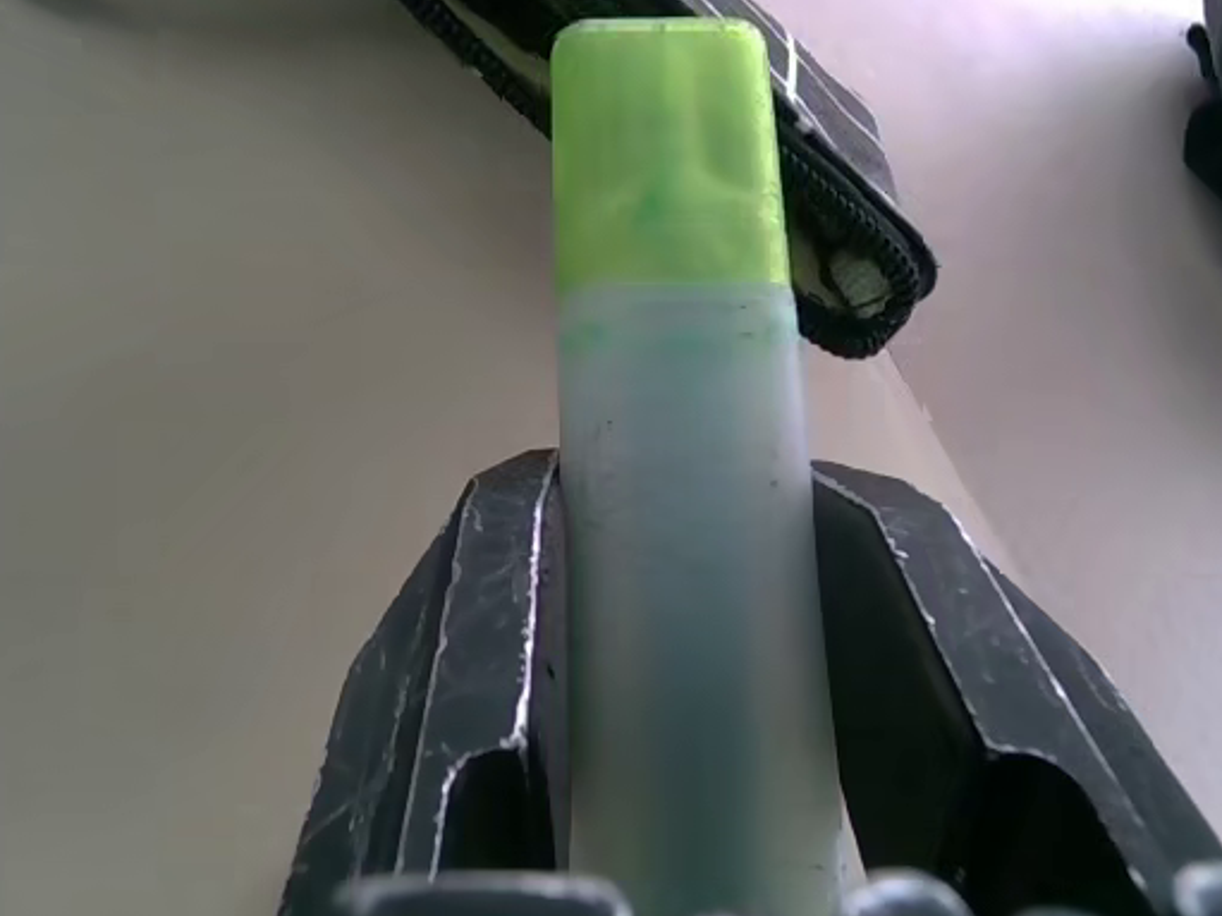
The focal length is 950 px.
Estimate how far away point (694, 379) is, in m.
0.085
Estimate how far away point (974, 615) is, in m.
0.065
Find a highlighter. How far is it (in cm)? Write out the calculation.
Location: (677, 458)
Opposite edges: (563, 492), (809, 485)
Apparent size = sqrt((809 - 563)**2 + (492 - 485)**2) = 246 px
Actual size ~ 2.2 cm
Depth = focal length * actual size / apparent size = 950 * 2.2 / 246 = 8.5 cm
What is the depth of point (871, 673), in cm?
7.2
